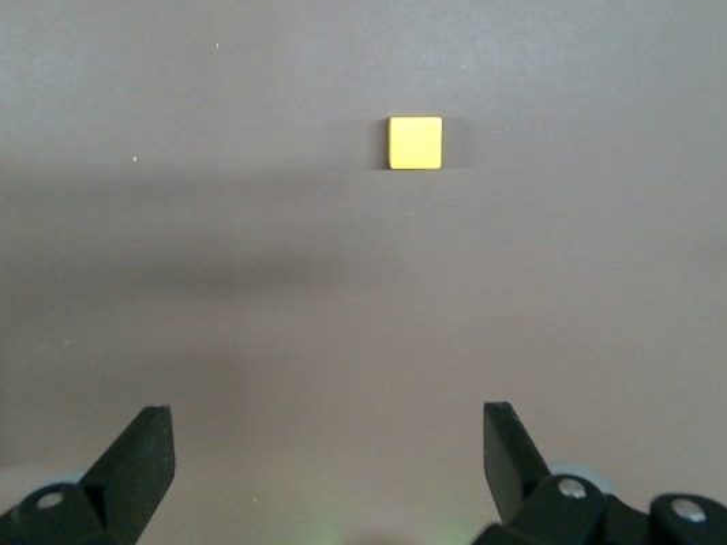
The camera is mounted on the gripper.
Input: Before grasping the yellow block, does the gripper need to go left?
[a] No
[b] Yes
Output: a
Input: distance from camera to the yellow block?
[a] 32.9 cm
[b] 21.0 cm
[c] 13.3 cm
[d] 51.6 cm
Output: d
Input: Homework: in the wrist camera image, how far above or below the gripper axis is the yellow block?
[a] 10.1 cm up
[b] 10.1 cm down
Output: a
